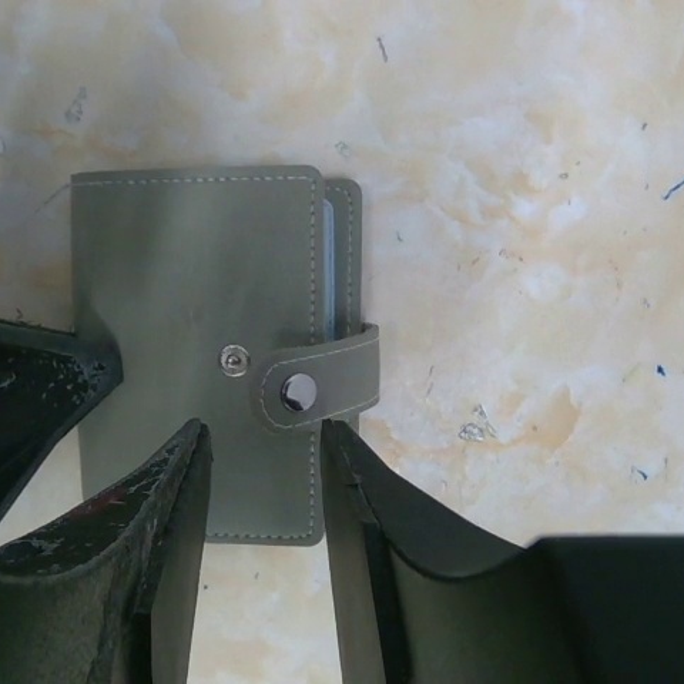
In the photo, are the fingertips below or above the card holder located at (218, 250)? below
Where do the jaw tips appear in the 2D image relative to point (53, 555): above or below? above
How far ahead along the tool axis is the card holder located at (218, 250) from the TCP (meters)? 0.046 meters
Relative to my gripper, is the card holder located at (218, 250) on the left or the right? left
